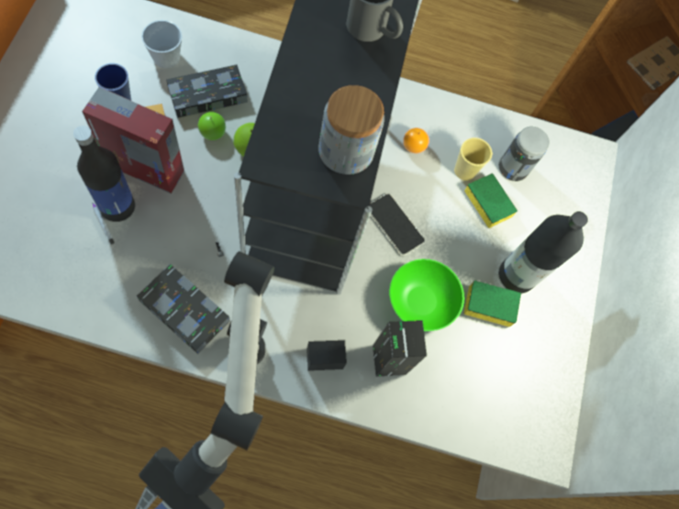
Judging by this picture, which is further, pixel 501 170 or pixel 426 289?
pixel 501 170

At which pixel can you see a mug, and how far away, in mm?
(372, 16), 1077 mm

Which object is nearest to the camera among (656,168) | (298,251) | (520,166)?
(298,251)

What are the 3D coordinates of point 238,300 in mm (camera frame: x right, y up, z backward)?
(-144, -65, -939)

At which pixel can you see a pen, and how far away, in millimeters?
(103,225), 1403 millimeters

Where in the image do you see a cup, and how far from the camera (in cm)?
[473, 155], 153.4 cm

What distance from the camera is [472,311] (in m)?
1.399

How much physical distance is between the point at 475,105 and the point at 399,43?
1.765 feet

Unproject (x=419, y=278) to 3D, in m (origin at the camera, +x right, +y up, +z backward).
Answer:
(0.175, -0.052, -1.439)

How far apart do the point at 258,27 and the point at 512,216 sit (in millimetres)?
1320

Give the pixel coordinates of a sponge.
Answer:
(490, 200)

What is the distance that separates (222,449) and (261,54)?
3.374 ft

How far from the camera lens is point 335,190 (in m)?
1.028

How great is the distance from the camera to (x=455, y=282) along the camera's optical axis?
1.412m

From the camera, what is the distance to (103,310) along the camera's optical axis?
4.423ft

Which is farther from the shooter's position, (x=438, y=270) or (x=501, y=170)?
(x=501, y=170)

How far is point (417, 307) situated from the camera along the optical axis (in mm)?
1420

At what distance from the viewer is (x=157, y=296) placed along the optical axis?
52.44 inches

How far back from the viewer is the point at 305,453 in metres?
1.876

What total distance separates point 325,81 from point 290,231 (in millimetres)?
321

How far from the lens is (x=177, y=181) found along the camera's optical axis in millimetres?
1460
